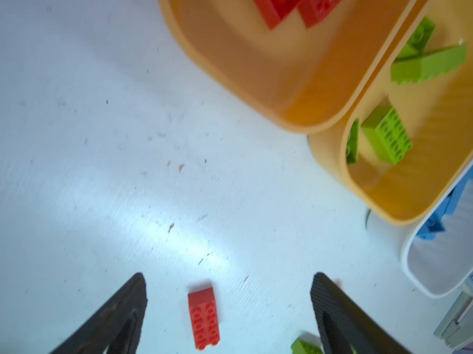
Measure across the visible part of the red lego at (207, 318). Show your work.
Actual span ≈ 3.1 cm
Opposite edges: (191, 321), (217, 317)
Span in pixels = √((217 - 191)² + (321 - 317)²) = 26 px
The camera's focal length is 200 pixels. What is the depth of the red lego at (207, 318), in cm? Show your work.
Depth = focal length · actual span / span in pixels = 200 · 3.1 / 26 = 23.8 cm
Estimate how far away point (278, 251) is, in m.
0.268
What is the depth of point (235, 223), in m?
0.239
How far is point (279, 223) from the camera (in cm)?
25.6
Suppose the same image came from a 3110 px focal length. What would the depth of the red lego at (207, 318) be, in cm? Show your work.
Depth = focal length · actual span / span in pixels = 3110 · 3.1 / 26 = 370.8 cm
